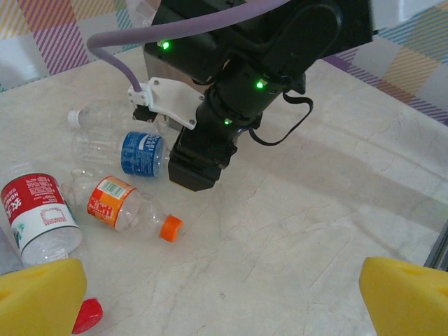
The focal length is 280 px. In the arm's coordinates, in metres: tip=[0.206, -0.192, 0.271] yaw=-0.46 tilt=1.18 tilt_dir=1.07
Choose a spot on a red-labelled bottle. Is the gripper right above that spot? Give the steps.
Red-labelled bottle: pixel (38, 213)
Spot straight below the gripper: below the image
Gap right in the image ≈ -0.184 m
Gap up in the image ≈ 0.128 m
Image right, in the arm's axes = (cos(yaw), sin(yaw)) = (cos(-0.46), sin(-0.46)) = (0.896, -0.444)
Image up, in the arm's axes = (-sin(yaw), cos(yaw)) = (0.444, 0.896)
Move = gap right · image right + gap up · image up = -0.184 · (0.896, -0.444) + 0.128 · (0.444, 0.896) = (-0.108, 0.196) m
Target = tip + move = (0.206, -0.192) + (-0.108, 0.196) = (0.098, 0.004) m
Distance to move = √((-0.108)² + 0.196²) = 0.224 m
Lined up (within 0.02 m)? 0.224 ≥ 0.02, so no
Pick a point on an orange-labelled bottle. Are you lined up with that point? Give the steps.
Orange-labelled bottle: pixel (120, 205)
Spot straight below the gripper: below the image
Gap right in the image ≈ -0.101 m
Gap up in the image ≈ 0.148 m
Image right, in the arm's axes = (cos(yaw), sin(yaw)) = (cos(-0.46), sin(-0.46)) = (0.896, -0.444)
Image up, in the arm's axes = (-sin(yaw), cos(yaw)) = (0.444, 0.896)
Move = gap right · image right + gap up · image up = -0.101 · (0.896, -0.444) + 0.148 · (0.444, 0.896) = (-0.025, 0.177) m
Target = tip + move = (0.206, -0.192) + (-0.025, 0.177) = (0.181, -0.015) m
Distance to move = √((-0.025)² + 0.177²) = 0.179 m
Lined up (within 0.02 m)? 0.179 ≥ 0.02, so no
